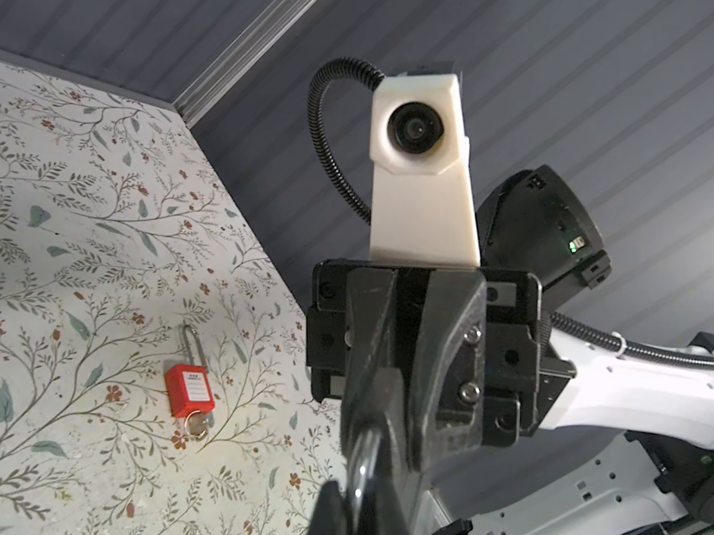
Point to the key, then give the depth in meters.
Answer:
[363, 465], 0.101 meters

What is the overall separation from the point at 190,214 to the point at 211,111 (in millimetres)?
294

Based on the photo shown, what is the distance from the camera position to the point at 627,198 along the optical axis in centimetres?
71.2

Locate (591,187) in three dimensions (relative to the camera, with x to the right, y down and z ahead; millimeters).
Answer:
(364, -118, 724)

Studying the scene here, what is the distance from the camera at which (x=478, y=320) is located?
0.594 feet

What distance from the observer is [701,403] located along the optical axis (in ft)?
1.146

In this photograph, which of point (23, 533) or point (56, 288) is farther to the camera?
point (56, 288)

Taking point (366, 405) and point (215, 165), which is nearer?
point (366, 405)

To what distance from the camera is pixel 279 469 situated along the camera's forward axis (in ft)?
1.808

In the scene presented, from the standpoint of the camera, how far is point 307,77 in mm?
827

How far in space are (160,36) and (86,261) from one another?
40.9cm

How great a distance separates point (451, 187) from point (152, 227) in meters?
0.508

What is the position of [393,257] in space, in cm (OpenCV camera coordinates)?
(1.6, -0.5, 21.4)

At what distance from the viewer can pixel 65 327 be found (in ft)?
1.368

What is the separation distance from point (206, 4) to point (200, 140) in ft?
0.841

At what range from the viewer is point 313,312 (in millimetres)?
214

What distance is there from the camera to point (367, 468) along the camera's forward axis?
100 millimetres

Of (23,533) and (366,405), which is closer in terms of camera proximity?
(366,405)
